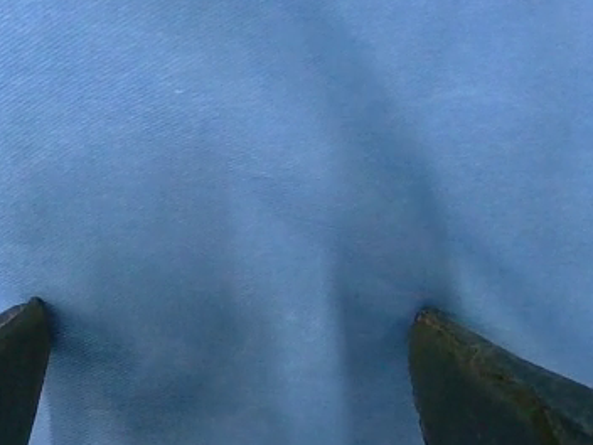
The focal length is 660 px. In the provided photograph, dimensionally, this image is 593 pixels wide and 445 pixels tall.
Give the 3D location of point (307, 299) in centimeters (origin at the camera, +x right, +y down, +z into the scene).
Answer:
(0.2, 1.7, 14.9)

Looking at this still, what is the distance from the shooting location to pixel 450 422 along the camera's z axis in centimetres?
12.4

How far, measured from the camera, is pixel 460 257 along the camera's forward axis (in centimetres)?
15.0

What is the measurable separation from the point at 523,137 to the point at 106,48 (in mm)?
88

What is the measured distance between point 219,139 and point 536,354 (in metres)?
0.088

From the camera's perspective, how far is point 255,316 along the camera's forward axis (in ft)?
0.489

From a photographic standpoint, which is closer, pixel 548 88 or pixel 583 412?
pixel 583 412

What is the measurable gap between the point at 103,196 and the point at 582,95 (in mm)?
102

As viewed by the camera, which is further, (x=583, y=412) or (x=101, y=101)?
(x=101, y=101)

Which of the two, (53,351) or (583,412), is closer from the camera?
(583,412)

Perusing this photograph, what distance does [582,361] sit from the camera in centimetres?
15.7

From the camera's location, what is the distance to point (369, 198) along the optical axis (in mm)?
145

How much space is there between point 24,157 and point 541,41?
0.109 meters

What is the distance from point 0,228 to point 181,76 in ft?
0.166

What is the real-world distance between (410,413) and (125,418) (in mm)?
67

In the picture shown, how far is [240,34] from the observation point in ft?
0.438

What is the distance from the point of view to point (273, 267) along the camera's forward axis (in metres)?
0.146

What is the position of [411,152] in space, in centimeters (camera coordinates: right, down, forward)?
(2.4, -1.5, 14.4)

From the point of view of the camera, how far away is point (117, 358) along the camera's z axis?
0.482 ft

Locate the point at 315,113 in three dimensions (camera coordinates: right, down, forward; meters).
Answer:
(0.004, -0.022, 0.139)

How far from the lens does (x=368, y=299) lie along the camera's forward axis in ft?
0.494
